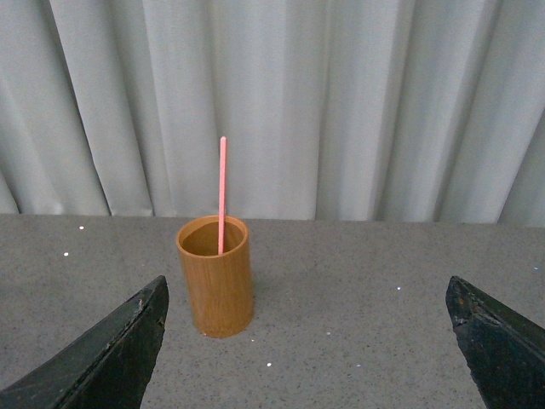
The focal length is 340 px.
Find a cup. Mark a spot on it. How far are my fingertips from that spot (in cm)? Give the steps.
Where the fingertips would meet: pixel (299, 284), depth ≈ 10.0 cm
Cup: pixel (218, 279), depth ≈ 36.6 cm
Forward = object depth - fingertip depth = 36.6 - 10.0 = 26.6 cm
Right of the fingertips ≈ -6.6 cm
Down from the fingertips ≈ 5.3 cm
Straight-line distance = √(forward² + right² + down²) = √(26.6² + (-6.6)² + 5.3²) = 27.9 cm
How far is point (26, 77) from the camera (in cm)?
52.3
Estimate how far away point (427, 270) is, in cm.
52.7
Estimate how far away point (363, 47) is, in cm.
51.5
